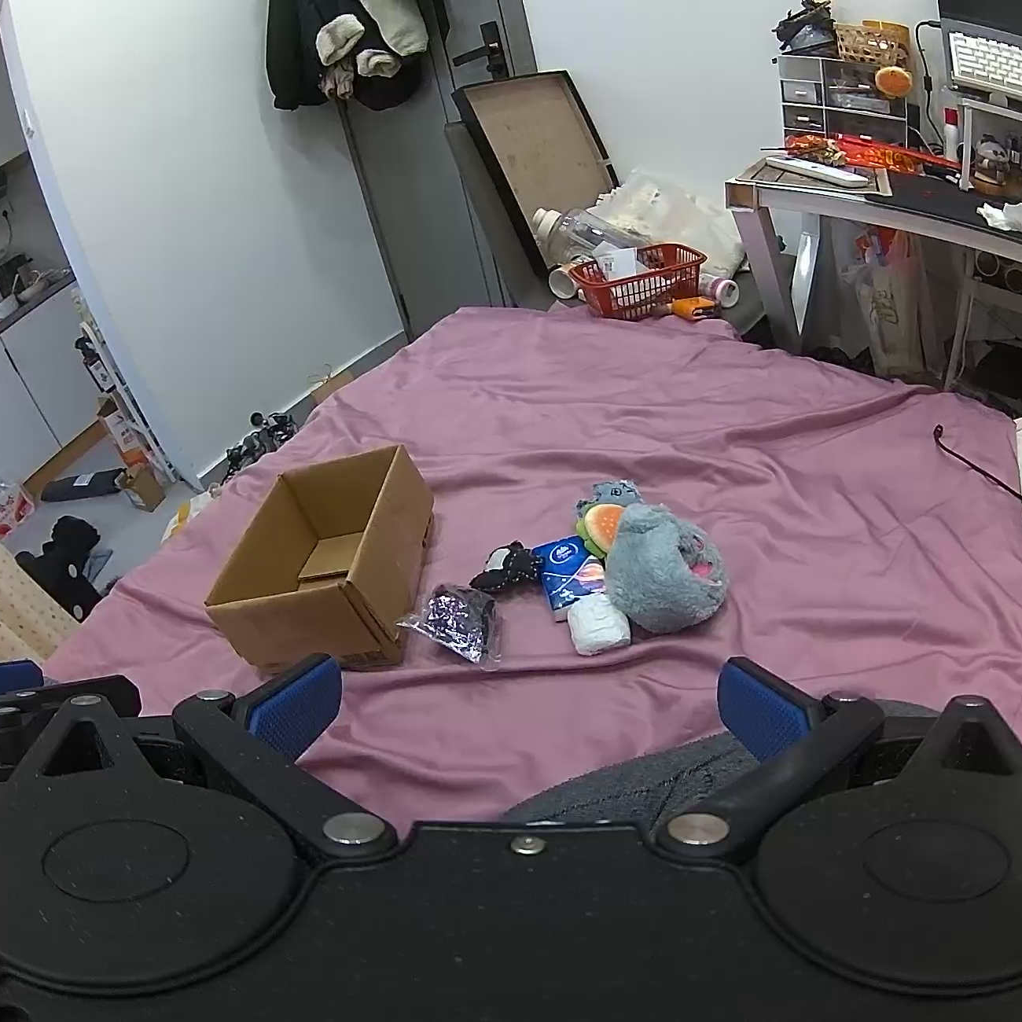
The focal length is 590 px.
grip width for the grey plush toy at pixel column 666, row 572 = 4 inches
distance camera to the purple bedsheet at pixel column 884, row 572 = 17 inches
the grey plush toy at pixel column 666, row 572 depth value = 16 inches
